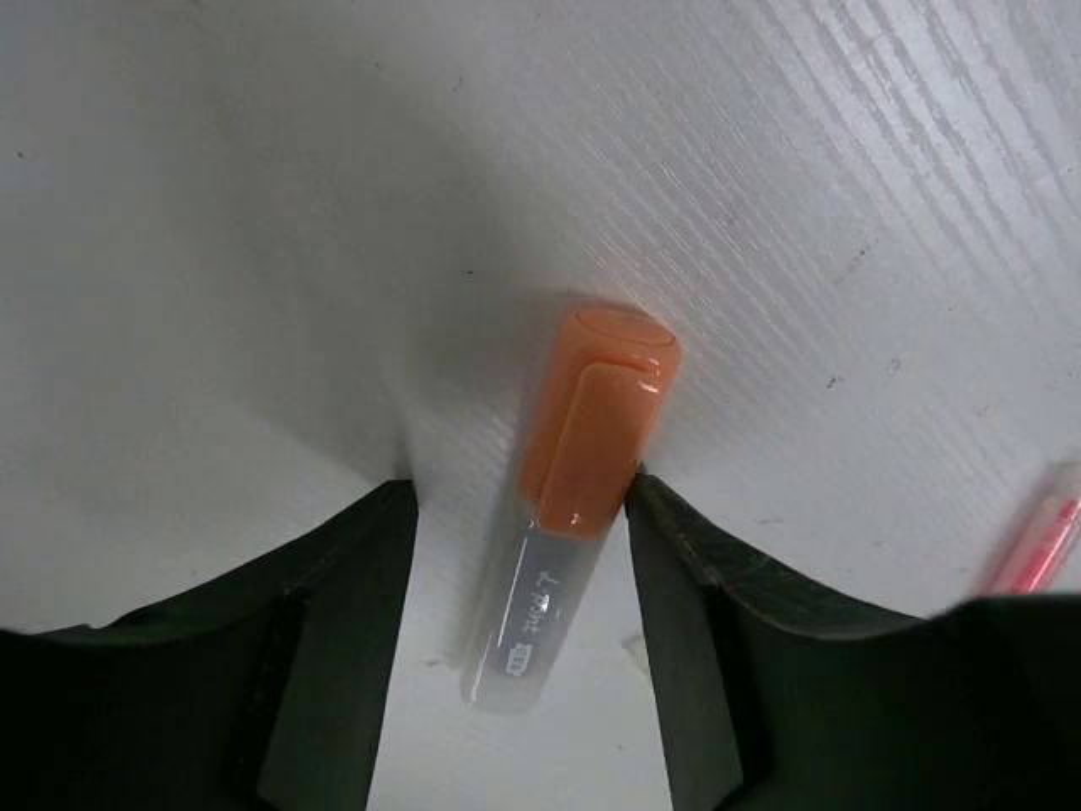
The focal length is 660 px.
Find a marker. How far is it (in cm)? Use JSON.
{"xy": [613, 364], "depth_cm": 11.2}
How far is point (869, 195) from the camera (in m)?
0.108
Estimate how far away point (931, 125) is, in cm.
10.2
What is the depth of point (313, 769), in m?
0.087
